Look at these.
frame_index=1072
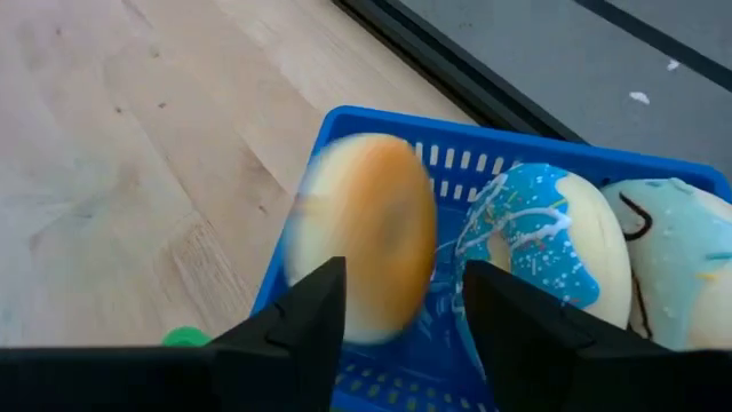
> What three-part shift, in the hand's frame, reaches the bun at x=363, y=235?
0.5 inches left, 0.1 inches up and 0.7 inches forward
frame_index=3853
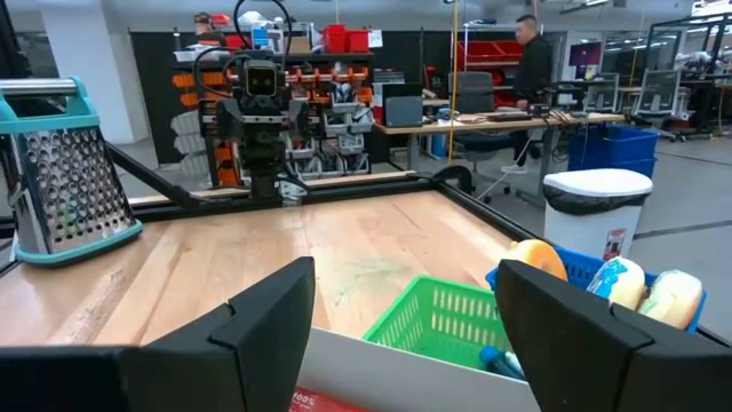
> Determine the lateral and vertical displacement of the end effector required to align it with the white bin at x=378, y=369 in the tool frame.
0.2 inches left and 4.8 inches down
